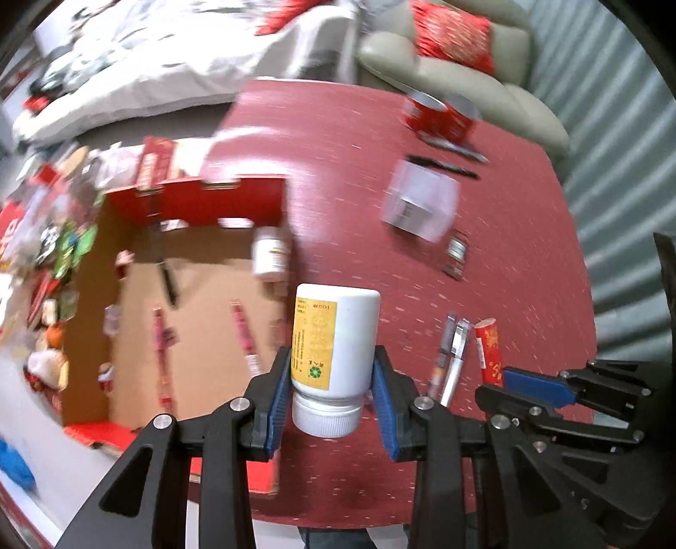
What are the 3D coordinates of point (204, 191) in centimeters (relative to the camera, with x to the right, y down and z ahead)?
(-14.6, -9.4, 25.6)

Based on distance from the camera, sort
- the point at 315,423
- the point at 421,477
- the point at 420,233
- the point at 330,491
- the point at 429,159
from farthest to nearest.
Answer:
1. the point at 429,159
2. the point at 420,233
3. the point at 330,491
4. the point at 315,423
5. the point at 421,477

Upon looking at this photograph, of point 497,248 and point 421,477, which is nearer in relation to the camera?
point 421,477

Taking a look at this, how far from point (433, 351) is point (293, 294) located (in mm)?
186

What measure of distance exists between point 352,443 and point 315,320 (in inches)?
9.35

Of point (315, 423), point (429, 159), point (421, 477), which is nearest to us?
point (421, 477)

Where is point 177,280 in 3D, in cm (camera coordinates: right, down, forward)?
(-20.4, 0.5, 29.1)

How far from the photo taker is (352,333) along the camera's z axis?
9.6 centimetres

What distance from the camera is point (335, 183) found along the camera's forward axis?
37.0 cm

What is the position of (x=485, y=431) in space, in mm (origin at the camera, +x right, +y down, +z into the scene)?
(46, 48, 62)

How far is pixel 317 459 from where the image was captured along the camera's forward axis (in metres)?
0.24

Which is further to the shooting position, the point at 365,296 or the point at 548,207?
the point at 548,207

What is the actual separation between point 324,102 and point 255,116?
137mm

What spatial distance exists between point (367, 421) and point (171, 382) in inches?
9.32

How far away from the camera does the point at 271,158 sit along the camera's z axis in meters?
0.38

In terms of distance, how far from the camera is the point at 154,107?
0.89 m

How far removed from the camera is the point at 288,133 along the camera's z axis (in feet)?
1.31

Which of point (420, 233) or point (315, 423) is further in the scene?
point (420, 233)

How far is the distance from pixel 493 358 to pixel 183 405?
31.2 centimetres

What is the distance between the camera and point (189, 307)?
0.28 metres

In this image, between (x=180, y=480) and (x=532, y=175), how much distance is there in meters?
0.72

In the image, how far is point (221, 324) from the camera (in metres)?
0.28

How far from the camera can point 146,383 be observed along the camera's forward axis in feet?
0.80
